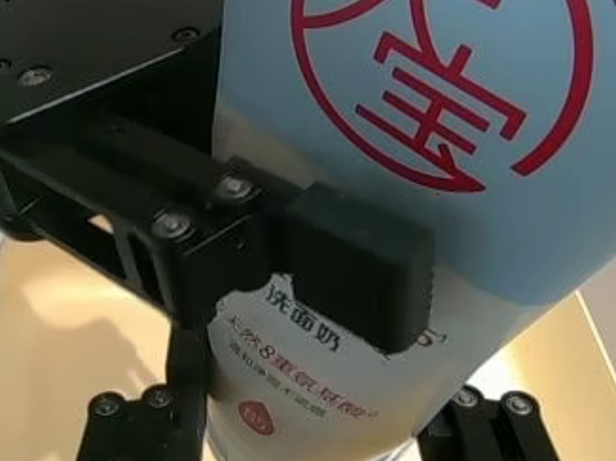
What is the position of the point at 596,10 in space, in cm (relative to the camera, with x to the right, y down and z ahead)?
(3.0, -2.3, 7.8)

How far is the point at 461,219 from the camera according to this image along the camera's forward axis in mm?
103

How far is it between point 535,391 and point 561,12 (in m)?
0.456

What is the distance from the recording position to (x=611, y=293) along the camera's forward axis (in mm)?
461

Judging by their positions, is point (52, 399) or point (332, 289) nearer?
point (332, 289)

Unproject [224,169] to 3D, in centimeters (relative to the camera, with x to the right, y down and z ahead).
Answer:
(-1.3, -1.0, 11.6)

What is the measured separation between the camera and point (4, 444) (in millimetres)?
362

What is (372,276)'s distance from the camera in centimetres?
10.2

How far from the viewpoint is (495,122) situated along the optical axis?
92mm

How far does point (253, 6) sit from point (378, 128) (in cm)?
2.5

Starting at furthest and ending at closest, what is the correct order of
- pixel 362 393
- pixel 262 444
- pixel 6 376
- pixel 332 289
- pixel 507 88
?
1. pixel 6 376
2. pixel 262 444
3. pixel 362 393
4. pixel 332 289
5. pixel 507 88

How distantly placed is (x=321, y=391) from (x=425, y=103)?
0.224 feet

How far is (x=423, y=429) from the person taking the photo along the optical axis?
15.1 centimetres

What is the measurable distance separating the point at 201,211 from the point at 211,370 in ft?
0.193

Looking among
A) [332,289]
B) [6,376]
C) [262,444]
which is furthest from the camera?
[6,376]

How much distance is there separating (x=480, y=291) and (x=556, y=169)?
0.026m

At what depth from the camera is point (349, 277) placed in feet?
0.344

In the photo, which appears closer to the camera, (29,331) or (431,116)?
(431,116)

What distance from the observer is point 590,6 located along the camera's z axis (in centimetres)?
7.8

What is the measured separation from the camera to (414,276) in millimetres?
99

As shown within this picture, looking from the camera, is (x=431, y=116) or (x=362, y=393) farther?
(x=362, y=393)

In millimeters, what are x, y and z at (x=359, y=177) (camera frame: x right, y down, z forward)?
(7, -8, 109)

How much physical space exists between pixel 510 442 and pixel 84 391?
29.5 centimetres
